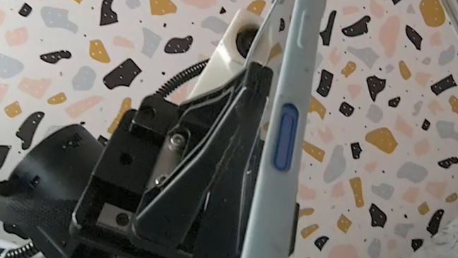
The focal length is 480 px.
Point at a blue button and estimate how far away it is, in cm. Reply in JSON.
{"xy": [285, 142], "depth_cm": 12.5}
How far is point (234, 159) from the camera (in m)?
0.188
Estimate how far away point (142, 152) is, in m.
0.228
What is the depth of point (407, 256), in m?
0.871
